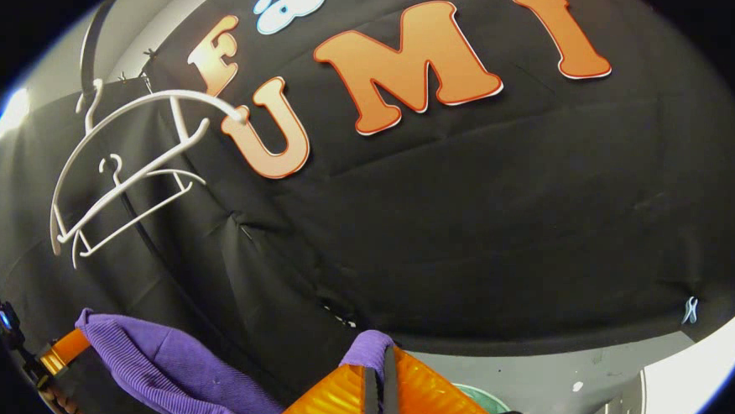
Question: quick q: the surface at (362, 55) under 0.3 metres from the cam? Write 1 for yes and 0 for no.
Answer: 0

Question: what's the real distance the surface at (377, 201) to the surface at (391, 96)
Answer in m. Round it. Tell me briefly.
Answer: Straight line: 0.35 metres.

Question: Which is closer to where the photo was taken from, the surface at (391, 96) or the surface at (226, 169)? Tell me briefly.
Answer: Pretty sure it's the surface at (391, 96).

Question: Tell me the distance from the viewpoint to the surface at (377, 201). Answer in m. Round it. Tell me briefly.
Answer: Around 0.79 metres.

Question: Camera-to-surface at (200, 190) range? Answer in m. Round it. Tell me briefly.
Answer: Maybe 0.99 metres.

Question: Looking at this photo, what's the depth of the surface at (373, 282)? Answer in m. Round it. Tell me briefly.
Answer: Depth: 0.98 metres.

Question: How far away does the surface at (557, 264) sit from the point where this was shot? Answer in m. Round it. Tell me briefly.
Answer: Its depth is about 0.68 metres.

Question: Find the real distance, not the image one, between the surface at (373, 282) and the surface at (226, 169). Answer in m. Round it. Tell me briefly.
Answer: That's roughly 0.78 metres.

